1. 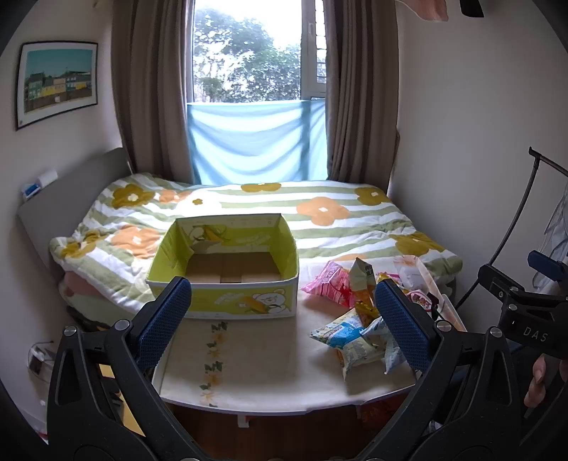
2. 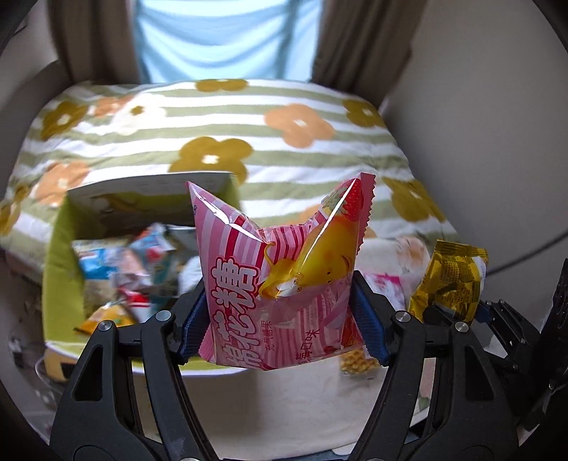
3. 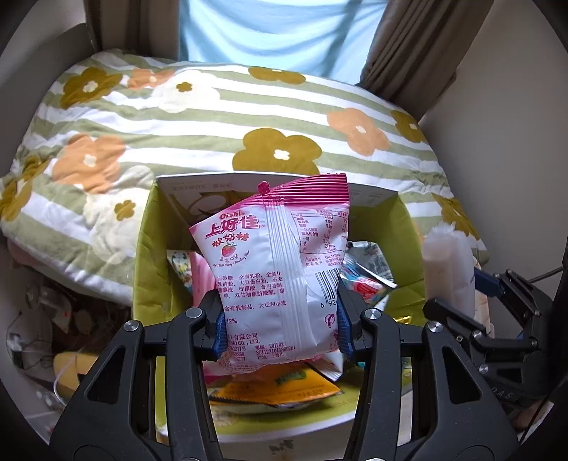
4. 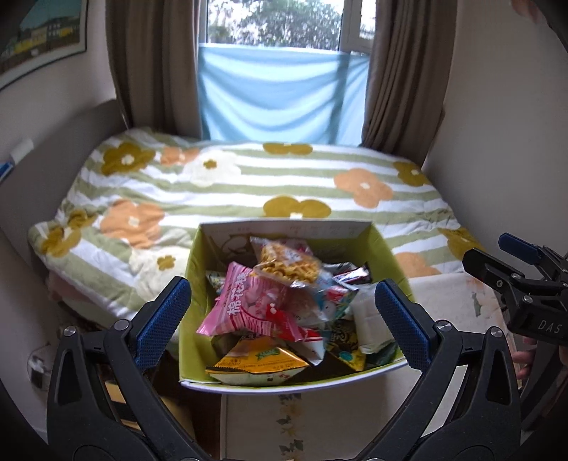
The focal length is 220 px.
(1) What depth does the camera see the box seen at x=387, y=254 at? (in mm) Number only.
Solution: 326
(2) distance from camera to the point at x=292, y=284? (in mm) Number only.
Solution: 241
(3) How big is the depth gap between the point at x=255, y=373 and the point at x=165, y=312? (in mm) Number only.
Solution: 114
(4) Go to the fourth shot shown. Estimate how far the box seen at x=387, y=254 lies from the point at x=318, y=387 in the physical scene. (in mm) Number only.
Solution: 233
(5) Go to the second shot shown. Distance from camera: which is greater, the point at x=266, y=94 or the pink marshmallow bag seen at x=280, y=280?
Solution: point at x=266, y=94
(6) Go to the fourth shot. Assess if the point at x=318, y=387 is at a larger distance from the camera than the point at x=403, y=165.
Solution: No.
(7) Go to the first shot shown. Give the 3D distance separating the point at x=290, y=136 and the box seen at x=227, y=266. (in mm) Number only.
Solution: 1297
